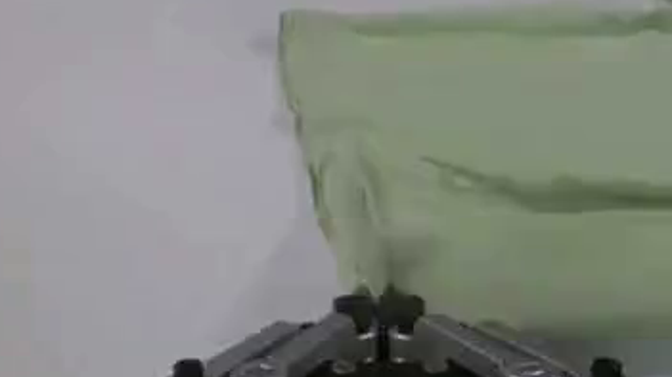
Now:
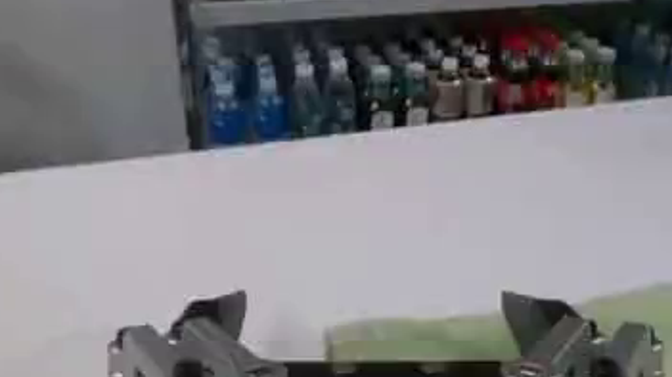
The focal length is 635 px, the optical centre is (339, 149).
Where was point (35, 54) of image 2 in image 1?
out of view
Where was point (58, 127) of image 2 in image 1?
out of view
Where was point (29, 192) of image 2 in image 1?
out of view
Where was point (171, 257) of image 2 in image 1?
[204, 0]
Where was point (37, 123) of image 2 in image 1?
out of view
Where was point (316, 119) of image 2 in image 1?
out of view
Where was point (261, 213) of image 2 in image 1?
out of view
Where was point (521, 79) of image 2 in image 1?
out of view
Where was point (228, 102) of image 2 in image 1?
out of view
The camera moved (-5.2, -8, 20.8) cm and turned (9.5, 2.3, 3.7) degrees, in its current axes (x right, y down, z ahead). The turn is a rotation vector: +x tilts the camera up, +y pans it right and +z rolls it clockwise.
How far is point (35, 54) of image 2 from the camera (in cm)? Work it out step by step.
Match in image 1: out of view, so can't triangulate
Depth ≈ 160.0 cm
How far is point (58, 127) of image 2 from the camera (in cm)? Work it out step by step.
Match in image 1: out of view, so can't triangulate
Depth ≈ 169.6 cm
